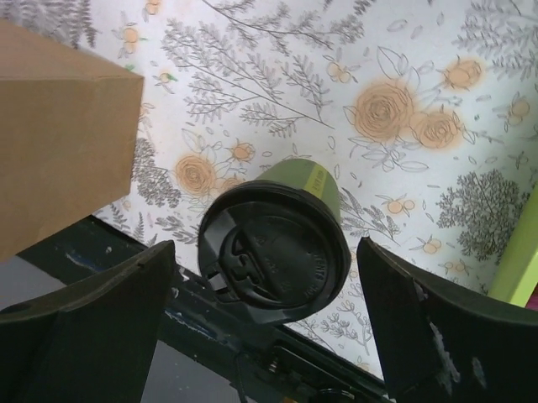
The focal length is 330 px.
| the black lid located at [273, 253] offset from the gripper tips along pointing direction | 0.6 in |
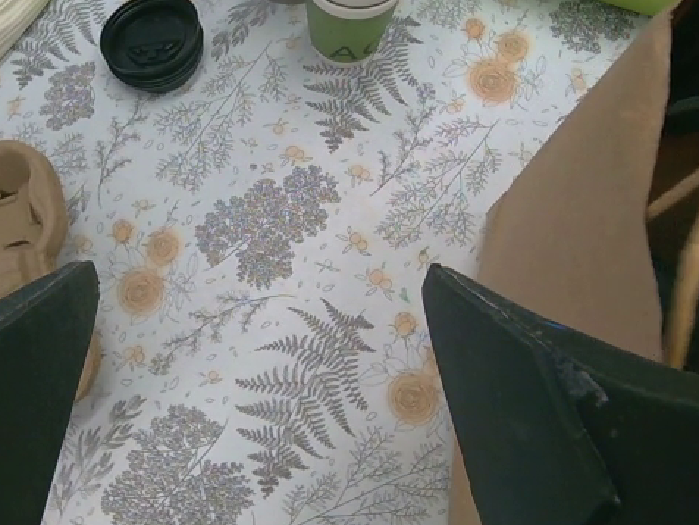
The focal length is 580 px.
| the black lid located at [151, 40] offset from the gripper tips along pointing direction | 14.6 in |
